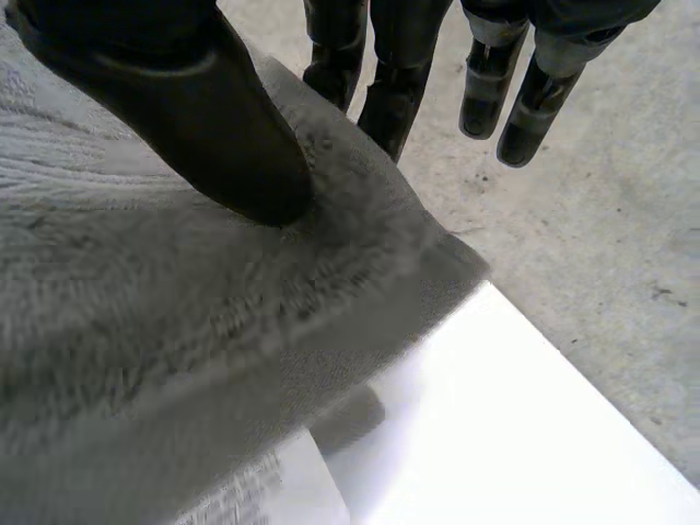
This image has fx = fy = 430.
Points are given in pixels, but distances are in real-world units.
From the spot at pixel (619, 308) to the spot at pixel (638, 160) it is 5.7 inches.
The depth of the spot at pixel (619, 308) is 16.4 inches.
Relative to the camera, the spot at pixel (445, 199) sits at a depth of 20.1 inches.
From the look of it, the spot at pixel (637, 366) is 16.1 inches from the camera.
